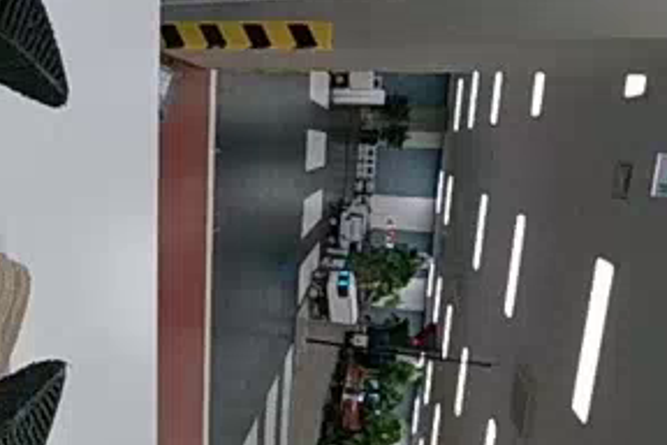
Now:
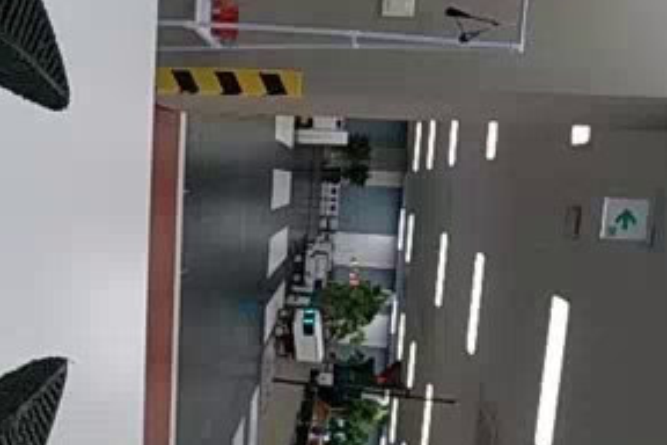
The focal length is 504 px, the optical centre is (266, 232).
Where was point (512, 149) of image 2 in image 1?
[560, 104]
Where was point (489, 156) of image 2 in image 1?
[535, 112]
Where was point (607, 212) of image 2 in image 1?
[660, 168]
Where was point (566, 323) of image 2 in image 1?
[610, 287]
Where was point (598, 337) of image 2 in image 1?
[644, 300]
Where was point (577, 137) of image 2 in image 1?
[632, 89]
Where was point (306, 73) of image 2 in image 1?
[337, 23]
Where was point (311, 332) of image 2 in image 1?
[345, 294]
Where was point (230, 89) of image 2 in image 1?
[259, 42]
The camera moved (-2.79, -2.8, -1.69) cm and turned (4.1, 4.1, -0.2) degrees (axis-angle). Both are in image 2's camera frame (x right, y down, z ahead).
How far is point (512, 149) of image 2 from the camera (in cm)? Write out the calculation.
Same point in image 1: (560, 104)
Lens distortion: small
Corrected for the turn = (560, 104) rotated by (-4.1, -4.1, 0.2) degrees = (510, 147)
Parallax in x = 510 - 512 = -2 px, too small to triangulate
Depth by eye ≈ 528.7 cm
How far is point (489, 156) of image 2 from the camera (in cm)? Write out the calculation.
Same point in image 1: (535, 112)
Lens distortion: small
Corrected for the turn = (535, 112) rotated by (-4.1, -4.1, 0.2) degrees = (487, 154)
Parallax in x = 487 - 489 = -2 px, too small to triangulate
Depth by eye ≈ 611.6 cm
